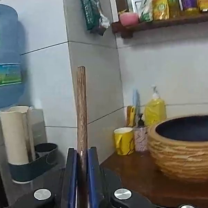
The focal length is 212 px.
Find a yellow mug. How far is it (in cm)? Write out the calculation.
Location: (124, 141)
Edges: (113, 141), (134, 140)
Span in the image = √((134 − 113)² + (141 − 140)²) = 21 px
Physical span ≈ 9.2 cm
Depth = focal length × physical span ÷ span in the image = 212 × 9.2 ÷ 21 = 92.9 cm
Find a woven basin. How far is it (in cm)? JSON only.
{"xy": [201, 146], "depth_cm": 48.4}
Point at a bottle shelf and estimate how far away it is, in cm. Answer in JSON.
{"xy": [187, 19], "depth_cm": 76.0}
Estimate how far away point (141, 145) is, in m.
0.880
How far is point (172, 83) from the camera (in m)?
0.913
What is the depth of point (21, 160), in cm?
60.4
